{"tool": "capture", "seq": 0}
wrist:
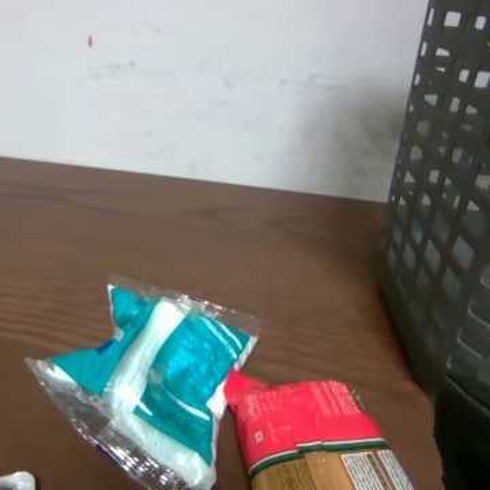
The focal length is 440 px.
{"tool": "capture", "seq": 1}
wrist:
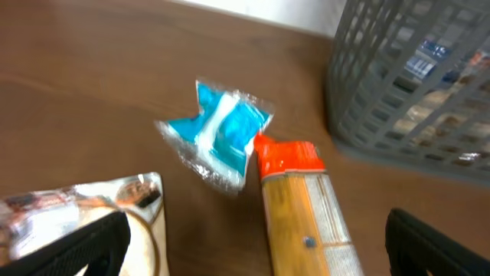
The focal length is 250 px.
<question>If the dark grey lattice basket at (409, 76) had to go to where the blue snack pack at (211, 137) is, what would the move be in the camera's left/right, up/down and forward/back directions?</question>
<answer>Left 7.3 inches, down 2.2 inches, forward 1.5 inches.</answer>
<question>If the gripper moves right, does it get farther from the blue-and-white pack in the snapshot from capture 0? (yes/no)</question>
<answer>Yes.</answer>
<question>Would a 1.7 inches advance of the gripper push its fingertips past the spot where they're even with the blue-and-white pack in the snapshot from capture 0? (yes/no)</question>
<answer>No.</answer>
